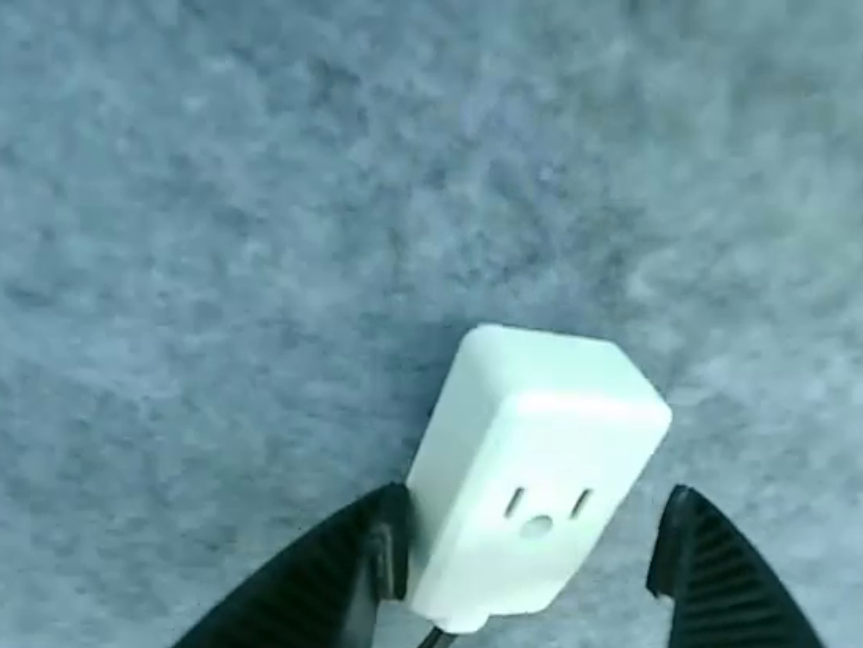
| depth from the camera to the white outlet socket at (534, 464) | 4.0 inches |
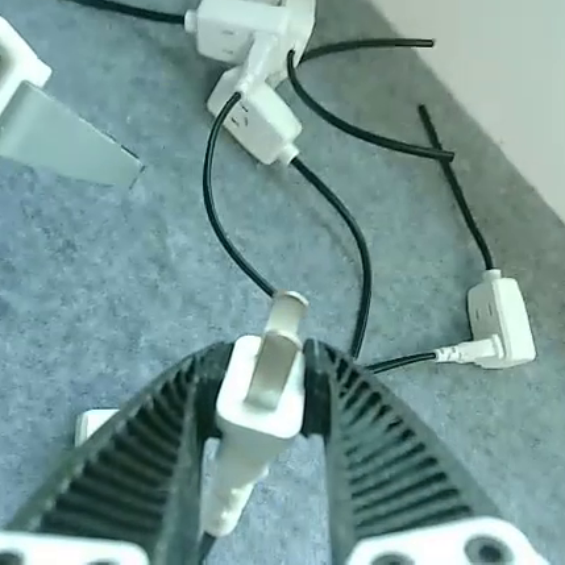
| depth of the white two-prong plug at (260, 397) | 4.3 inches |
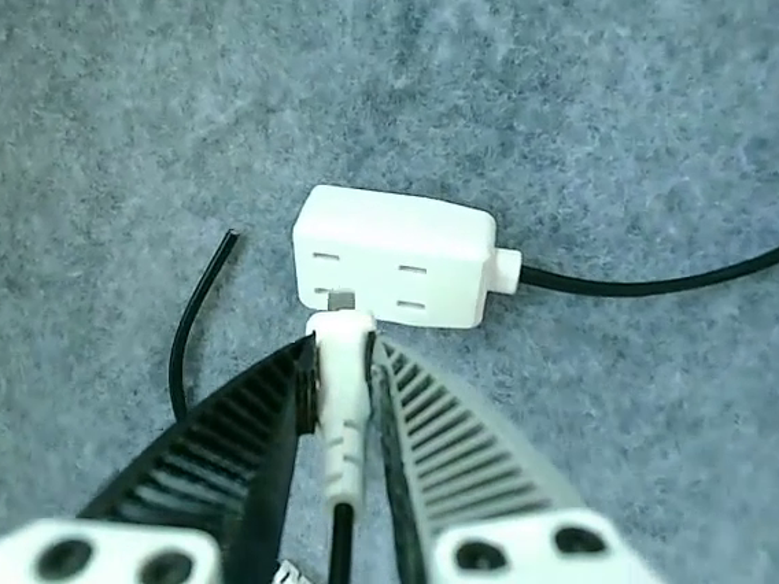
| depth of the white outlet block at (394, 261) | 5.6 inches |
